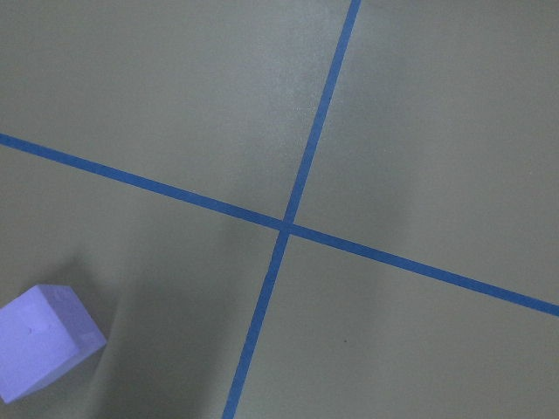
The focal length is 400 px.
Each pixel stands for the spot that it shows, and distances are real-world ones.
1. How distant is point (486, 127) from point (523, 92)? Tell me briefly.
They're about 6.0 centimetres apart.
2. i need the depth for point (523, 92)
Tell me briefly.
Close to 41.9 centimetres.
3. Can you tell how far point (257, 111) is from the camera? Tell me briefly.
Point (257, 111) sits about 39.8 centimetres away.
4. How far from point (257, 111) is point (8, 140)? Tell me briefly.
Somewhere around 23.7 centimetres.
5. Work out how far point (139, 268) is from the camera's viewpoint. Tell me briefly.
It's roughly 36.4 centimetres from the lens.
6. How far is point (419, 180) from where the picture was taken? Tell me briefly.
Roughly 39.5 centimetres from the viewpoint.
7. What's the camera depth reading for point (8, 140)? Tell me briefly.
That's 37.9 centimetres.
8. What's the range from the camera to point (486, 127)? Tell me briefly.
Close to 40.9 centimetres.
